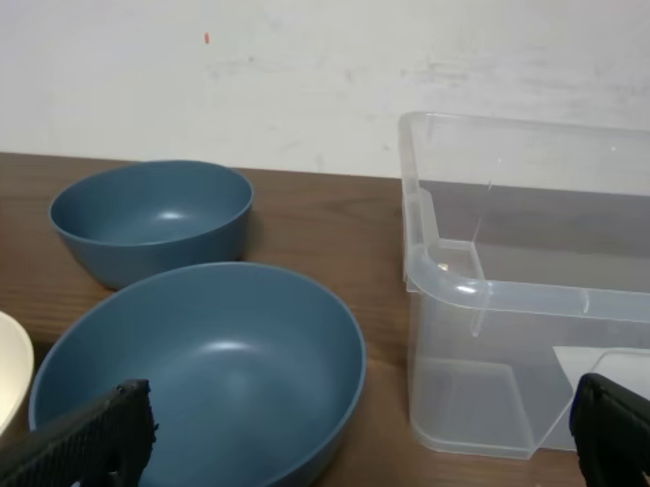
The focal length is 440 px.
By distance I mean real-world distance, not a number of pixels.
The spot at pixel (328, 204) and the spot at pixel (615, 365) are 38 cm apart.
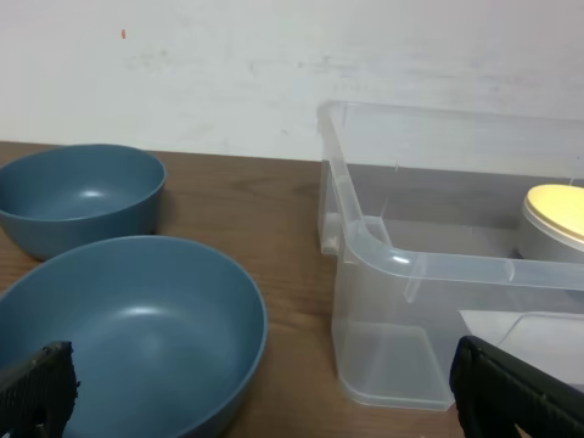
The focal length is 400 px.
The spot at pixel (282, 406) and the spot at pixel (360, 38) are 46 cm apart.
